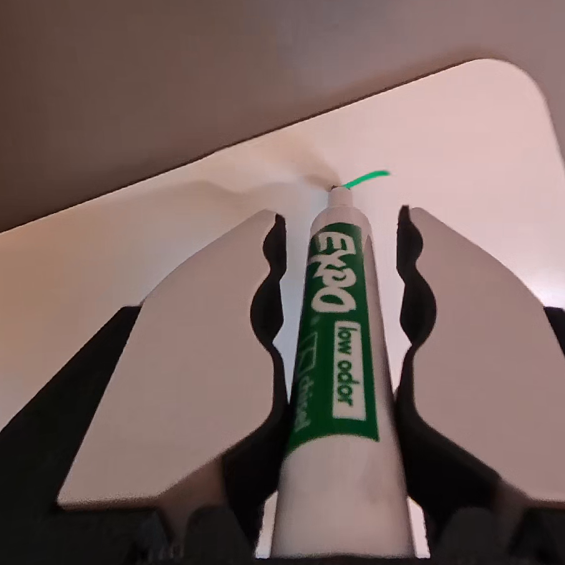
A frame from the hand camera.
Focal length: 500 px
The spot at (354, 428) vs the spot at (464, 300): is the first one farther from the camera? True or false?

False.

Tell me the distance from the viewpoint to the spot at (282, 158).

16.0 cm.

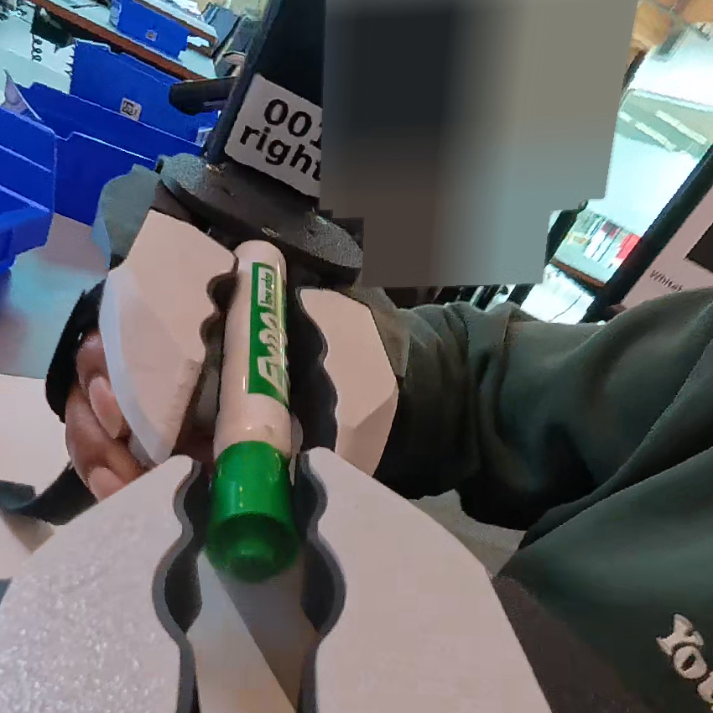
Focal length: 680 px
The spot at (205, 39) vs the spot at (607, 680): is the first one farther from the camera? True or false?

True.

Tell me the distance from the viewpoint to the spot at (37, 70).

152.3 cm.

